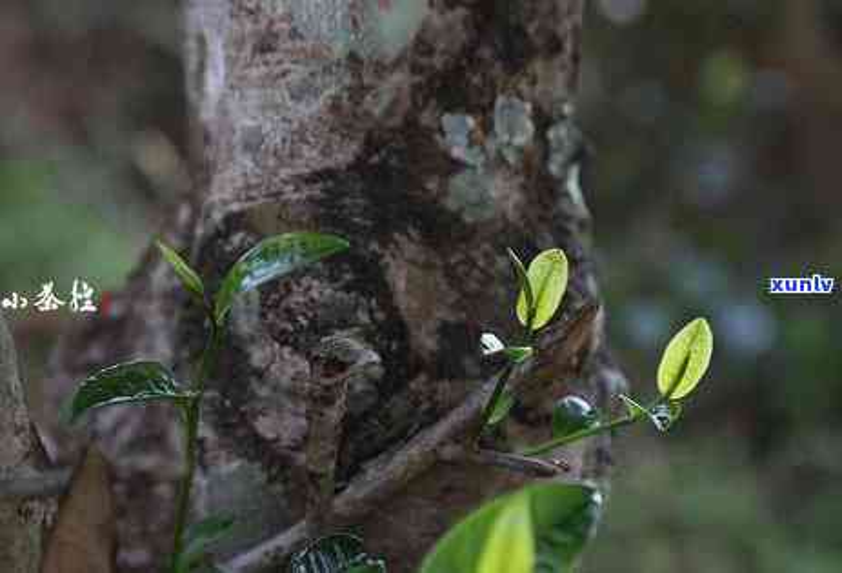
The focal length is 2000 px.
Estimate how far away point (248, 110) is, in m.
0.694
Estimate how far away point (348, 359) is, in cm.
60.3
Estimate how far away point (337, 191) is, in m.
0.682
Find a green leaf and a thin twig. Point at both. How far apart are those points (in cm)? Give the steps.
Green leaf: at (273, 264), depth ≈ 60.4 cm
Thin twig: at (502, 461), depth ≈ 62.8 cm
Offset in the image plane ≈ 9.3 cm
Depth offset = 62.8 − 60.4 = 2.4 cm
Total distance = √(offset in the image plane² + depth offset²) = √(9.3² + 2.4²) = 9.6 cm
